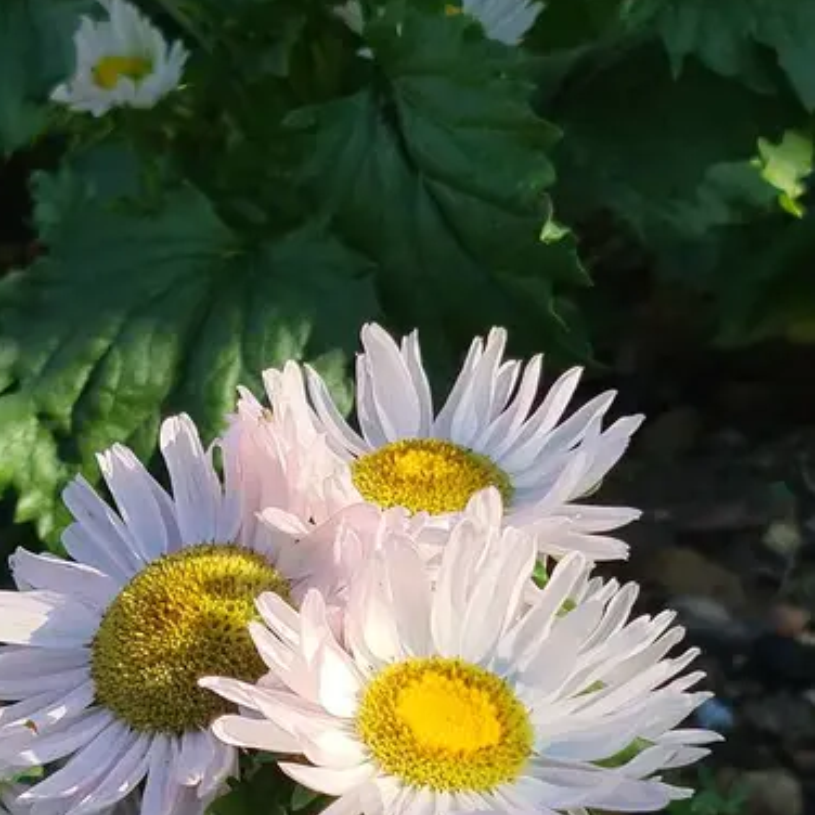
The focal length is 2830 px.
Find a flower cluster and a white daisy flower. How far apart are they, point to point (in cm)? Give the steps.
Flower cluster: pixel (328, 677), depth ≈ 30.6 cm
White daisy flower: pixel (473, 699), depth ≈ 31.8 cm
Gap in the image plane ≈ 1.7 cm
Depth gap = 31.8 - 30.6 = 1.2 cm
Distance = sqrt(gap in the image plane^2 + depth gap^2) = sqrt(1.7^2 + 1.2^2) = 2.1 cm
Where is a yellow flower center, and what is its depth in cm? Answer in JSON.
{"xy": [180, 636], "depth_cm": 31.9}
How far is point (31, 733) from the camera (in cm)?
32.0
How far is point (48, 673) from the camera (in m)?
0.329
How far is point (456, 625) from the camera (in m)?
0.317
